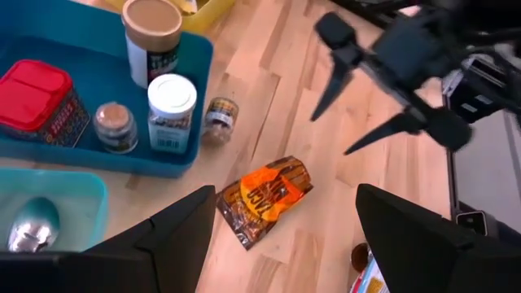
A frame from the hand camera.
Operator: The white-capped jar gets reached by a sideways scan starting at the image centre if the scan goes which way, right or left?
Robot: Left.
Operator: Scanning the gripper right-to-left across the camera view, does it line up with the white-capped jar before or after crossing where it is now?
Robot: After.
